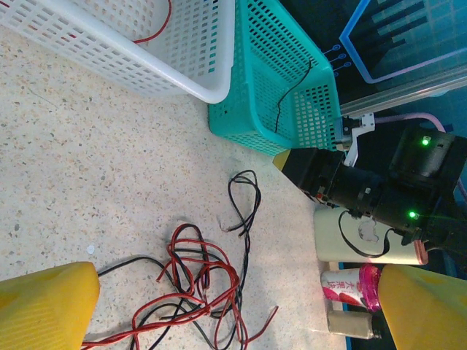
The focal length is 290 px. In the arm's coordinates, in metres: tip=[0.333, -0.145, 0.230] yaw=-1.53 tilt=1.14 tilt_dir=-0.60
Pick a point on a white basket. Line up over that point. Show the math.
White basket: pixel (188, 60)
Going straight down, the gripper lands at: (17, 274)
Error right in the picture: about 0.096 m
Error up in the picture: about 0.237 m
Picture right, in the arm's axes = (cos(yaw), sin(yaw)) = (cos(-1.53), sin(-1.53)) = (0.041, -0.999)
Picture up, in the arm's axes = (-sin(yaw), cos(yaw)) = (0.999, 0.041)
Move = error right * picture right + error up * picture up = 0.096 * (0.041, -0.999) + 0.237 * (0.999, 0.041) = (0.241, -0.086) m
Target = tip + move = (0.333, -0.145) + (0.241, -0.086) = (0.574, -0.231) m
Distance to move = sqrt(0.241^2 + (-0.086)^2) = 0.256 m
Lined up already (within 0.02 m)? 0.256 >= 0.02, so no
